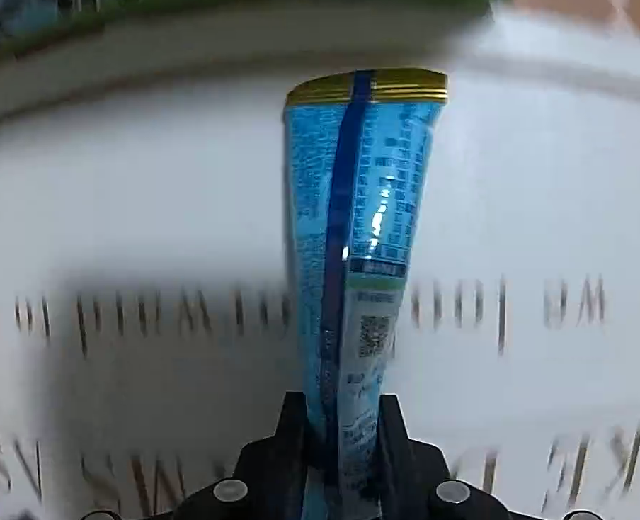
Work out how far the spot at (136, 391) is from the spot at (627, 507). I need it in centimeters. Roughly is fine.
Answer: Approximately 19 centimeters.
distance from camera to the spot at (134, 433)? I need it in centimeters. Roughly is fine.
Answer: Estimated at 13 centimeters.
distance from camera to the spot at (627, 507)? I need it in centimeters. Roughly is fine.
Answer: Its depth is about 12 centimeters.
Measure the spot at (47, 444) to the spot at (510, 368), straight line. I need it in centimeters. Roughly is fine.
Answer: Around 16 centimeters, point to point.
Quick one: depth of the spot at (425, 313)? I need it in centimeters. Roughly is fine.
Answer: Roughly 12 centimeters.
